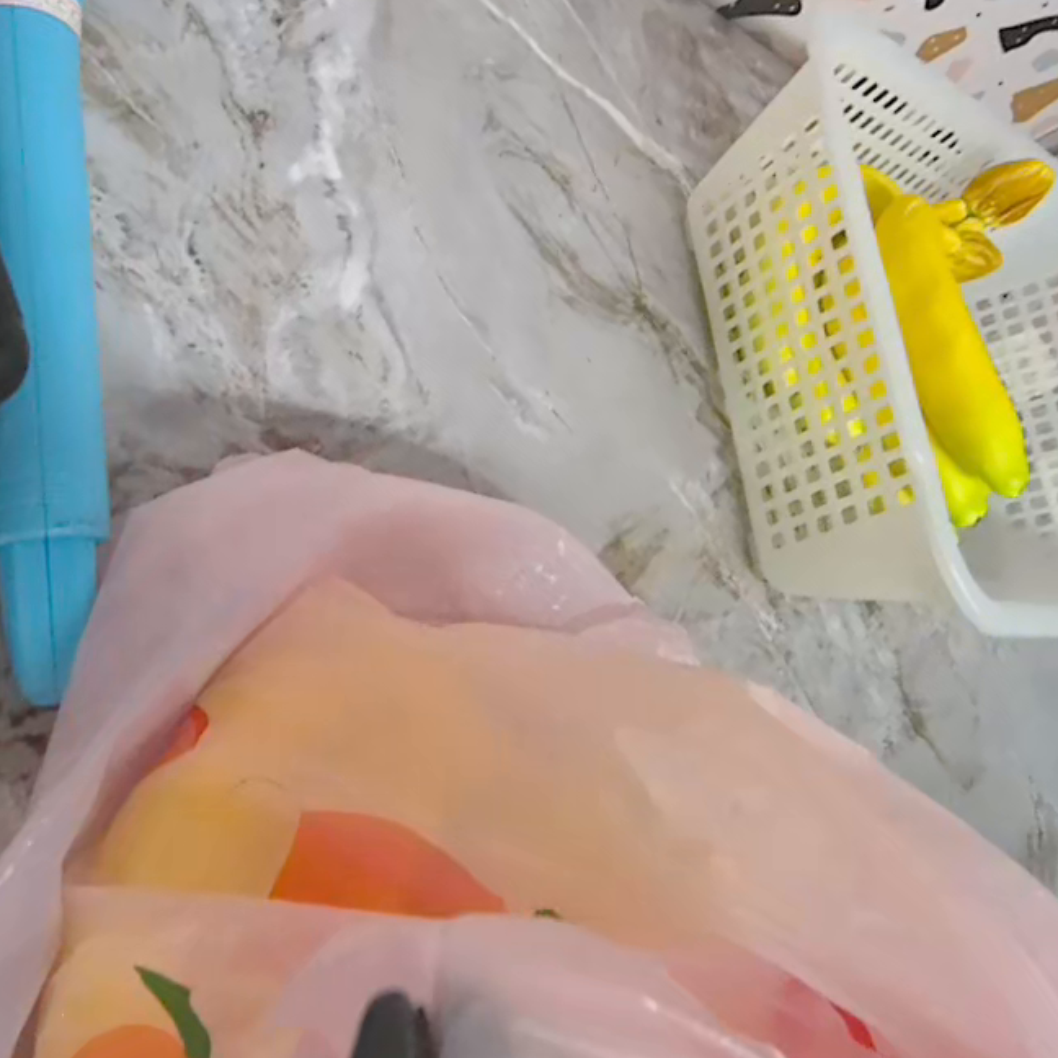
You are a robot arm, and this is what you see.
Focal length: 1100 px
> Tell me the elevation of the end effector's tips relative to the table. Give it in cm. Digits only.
19.4
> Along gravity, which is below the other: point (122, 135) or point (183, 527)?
point (122, 135)
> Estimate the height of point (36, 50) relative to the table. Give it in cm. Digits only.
3.6
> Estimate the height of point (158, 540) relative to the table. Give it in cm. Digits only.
2.6
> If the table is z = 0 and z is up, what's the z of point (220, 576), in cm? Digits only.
3.9
